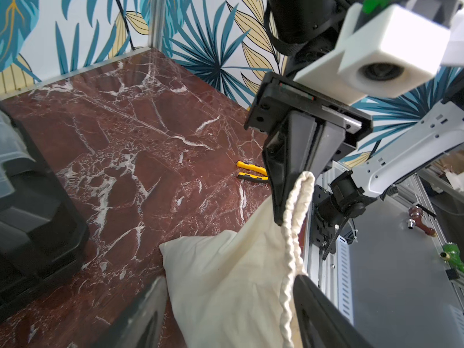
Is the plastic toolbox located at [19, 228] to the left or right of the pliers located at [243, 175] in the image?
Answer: Left.
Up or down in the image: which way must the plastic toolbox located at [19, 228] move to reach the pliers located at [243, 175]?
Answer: Up.
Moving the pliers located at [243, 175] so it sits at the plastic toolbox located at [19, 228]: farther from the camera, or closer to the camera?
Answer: Closer.
